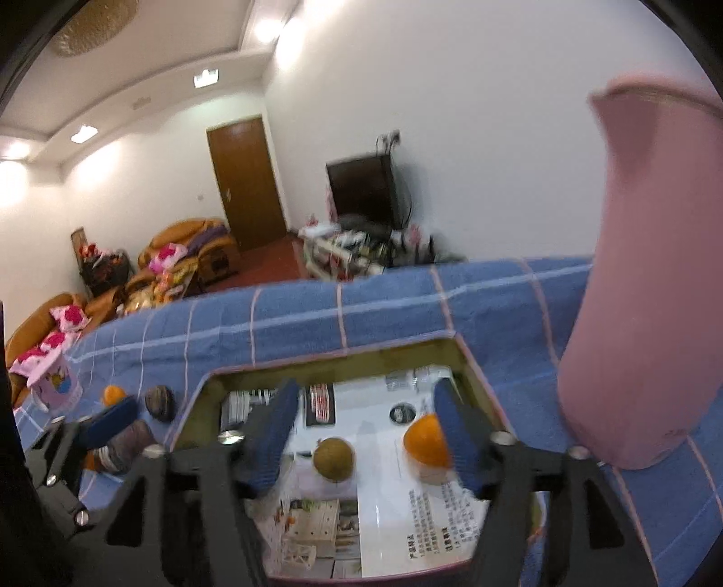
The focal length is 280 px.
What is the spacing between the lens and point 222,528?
0.133ft

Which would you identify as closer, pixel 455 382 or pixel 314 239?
pixel 455 382

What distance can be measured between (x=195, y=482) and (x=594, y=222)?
3.331 feet

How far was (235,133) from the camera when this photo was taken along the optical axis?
3.222 metres

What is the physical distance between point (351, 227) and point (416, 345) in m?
1.830

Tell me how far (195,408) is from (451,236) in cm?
133.1

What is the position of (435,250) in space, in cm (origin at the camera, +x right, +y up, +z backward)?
(37.5, 31.6, -140.3)

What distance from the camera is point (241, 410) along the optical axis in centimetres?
20.7

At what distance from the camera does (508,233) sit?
981 mm

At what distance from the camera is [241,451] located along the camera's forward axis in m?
0.071

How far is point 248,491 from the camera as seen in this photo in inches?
2.44

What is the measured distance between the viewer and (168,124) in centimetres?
262.5

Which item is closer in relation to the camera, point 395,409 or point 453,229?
point 395,409

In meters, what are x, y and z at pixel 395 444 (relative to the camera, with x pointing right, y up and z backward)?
(0.021, -0.090, -0.171)

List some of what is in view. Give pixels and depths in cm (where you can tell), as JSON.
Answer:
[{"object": "orange", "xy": [426, 440], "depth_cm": 14.6}, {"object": "tall pink container", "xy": [642, 289]}]

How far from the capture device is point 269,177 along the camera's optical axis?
3.767 meters

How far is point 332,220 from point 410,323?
2.227m

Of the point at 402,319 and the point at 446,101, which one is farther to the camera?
the point at 446,101
